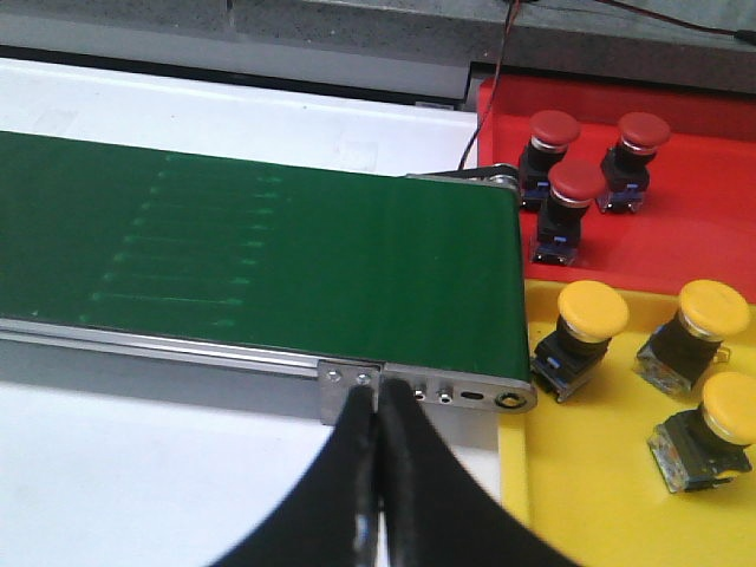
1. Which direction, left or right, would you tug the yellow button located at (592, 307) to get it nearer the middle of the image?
left
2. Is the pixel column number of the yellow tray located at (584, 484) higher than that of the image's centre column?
yes
